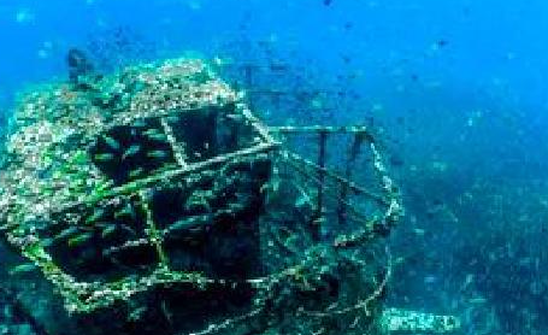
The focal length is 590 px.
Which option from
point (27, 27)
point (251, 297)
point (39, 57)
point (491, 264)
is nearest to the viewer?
point (251, 297)

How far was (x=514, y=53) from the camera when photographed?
61277 mm

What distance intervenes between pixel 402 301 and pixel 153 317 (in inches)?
275

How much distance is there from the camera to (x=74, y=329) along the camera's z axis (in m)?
8.47

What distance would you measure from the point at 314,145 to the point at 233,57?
15038 mm

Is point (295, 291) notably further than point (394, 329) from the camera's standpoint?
No

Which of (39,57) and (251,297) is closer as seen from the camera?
(251,297)

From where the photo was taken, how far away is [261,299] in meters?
6.99

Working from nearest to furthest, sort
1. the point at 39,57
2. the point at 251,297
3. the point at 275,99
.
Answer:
the point at 251,297 → the point at 275,99 → the point at 39,57

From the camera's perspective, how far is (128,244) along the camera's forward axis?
273 inches

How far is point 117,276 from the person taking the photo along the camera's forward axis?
929cm

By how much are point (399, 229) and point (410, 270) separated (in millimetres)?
1461

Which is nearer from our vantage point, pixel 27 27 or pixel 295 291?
pixel 295 291

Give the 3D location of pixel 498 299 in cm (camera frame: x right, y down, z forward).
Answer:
(530, 312, 1340)

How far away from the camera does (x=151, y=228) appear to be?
6692 millimetres

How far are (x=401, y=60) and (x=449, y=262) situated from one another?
27.5 meters

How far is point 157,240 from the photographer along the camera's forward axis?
6.59 m

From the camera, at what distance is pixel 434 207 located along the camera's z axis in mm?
16237

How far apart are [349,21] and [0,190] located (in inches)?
2360

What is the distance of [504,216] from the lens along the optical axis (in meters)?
16.1

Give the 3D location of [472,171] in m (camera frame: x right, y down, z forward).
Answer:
(6.59, 0.13, 19.04)

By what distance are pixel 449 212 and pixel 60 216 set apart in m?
11.6

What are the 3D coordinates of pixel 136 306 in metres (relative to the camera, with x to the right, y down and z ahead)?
(-1.76, 1.79, 7.61)
